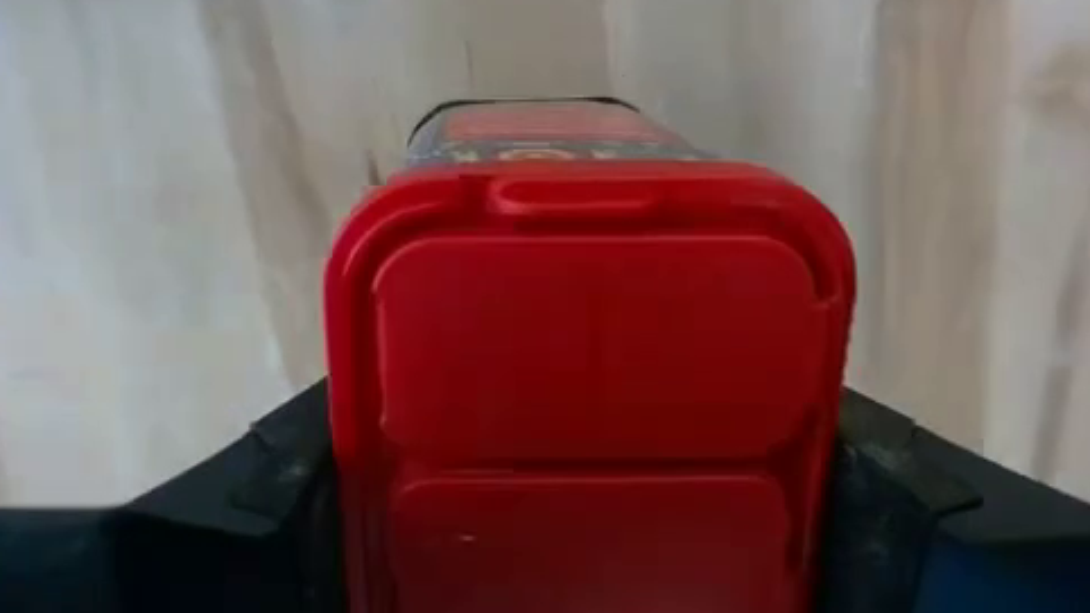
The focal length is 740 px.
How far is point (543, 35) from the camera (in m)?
0.17
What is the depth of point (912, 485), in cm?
6.1
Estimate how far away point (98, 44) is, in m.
0.17
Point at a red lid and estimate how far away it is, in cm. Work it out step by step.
Position in the image: (591, 308)
Edges: (333, 399), (835, 399)
Span in pixels = 835 − 333 = 502 px
True span ≈ 4.6 cm
Distance = focal length × true span ÷ span in pixels = 740 × 4.6 ÷ 502 = 6.8 cm
